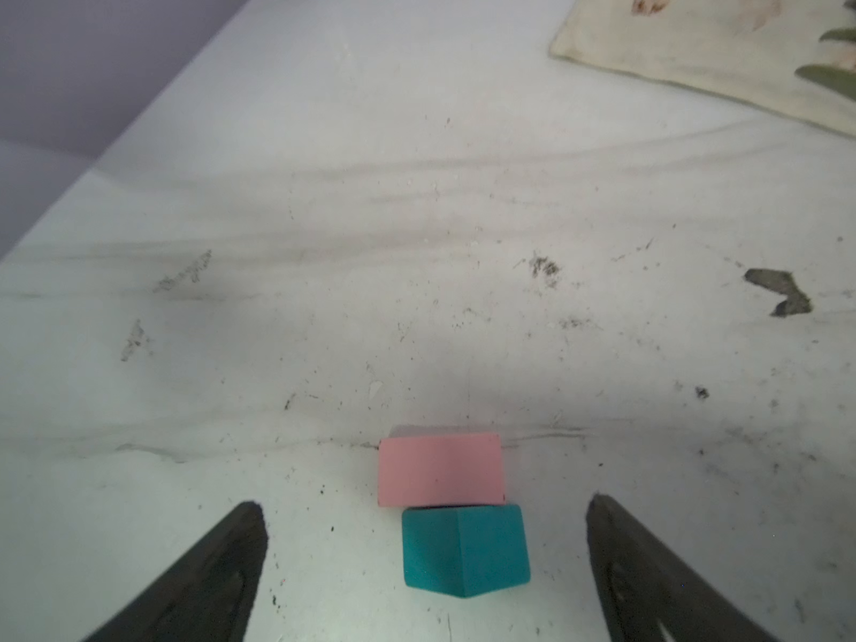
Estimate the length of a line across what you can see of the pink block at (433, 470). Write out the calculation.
Real size ≈ 5.9 cm
Edges: (379, 472), (502, 468)
Apparent size = √((502 - 379)² + (472 - 468)²) = 123 px
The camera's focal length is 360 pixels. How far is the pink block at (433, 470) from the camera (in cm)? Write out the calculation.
Depth = focal length × real size / apparent size = 360 × 5.9 / 123 = 17.3 cm
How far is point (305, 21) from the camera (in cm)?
37.1
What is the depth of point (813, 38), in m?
0.246
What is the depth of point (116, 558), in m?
0.194
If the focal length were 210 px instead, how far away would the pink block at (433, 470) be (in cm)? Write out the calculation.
Depth = focal length × real size / apparent size = 210 × 5.9 / 123 = 10.1 cm
